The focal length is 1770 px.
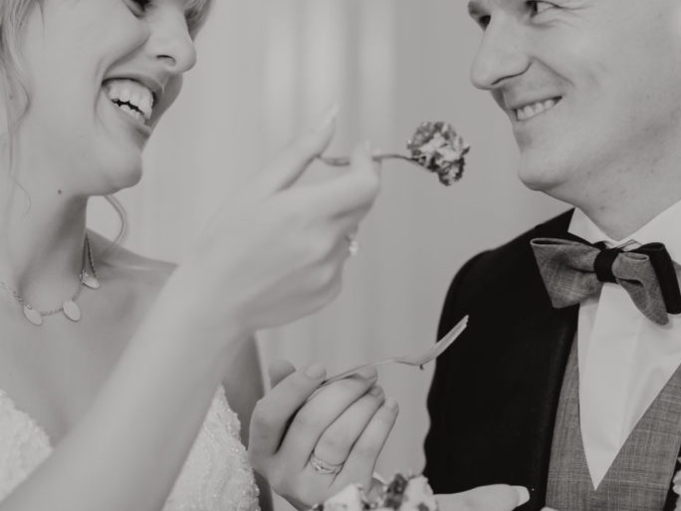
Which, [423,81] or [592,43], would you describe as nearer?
[592,43]

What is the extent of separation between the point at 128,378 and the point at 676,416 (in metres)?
0.86

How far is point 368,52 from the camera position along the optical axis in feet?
17.5

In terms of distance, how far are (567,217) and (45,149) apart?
0.94 meters

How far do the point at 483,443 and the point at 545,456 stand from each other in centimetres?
13

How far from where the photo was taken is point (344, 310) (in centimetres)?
491

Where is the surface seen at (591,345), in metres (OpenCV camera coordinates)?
(0.39, 0.14, 2.70)

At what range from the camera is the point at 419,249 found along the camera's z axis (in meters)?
5.65

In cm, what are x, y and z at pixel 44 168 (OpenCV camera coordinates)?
(-42, -12, 255)

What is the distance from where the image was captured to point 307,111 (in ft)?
15.5

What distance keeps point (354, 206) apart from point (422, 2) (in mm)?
3663

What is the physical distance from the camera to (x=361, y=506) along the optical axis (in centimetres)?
223

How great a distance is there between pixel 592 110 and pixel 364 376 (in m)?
0.55

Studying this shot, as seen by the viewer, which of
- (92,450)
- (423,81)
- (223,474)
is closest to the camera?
(92,450)

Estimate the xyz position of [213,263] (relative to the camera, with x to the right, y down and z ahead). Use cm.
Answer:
(-15, 1, 211)

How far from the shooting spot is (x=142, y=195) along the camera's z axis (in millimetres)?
3987

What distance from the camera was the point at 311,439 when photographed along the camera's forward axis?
249 centimetres

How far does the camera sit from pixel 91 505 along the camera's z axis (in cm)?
205

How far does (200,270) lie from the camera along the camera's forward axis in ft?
6.93

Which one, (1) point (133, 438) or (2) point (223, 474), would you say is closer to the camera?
(1) point (133, 438)

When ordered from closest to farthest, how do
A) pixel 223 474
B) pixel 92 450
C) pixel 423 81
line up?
1. pixel 92 450
2. pixel 223 474
3. pixel 423 81

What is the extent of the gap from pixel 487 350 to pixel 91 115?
78 centimetres
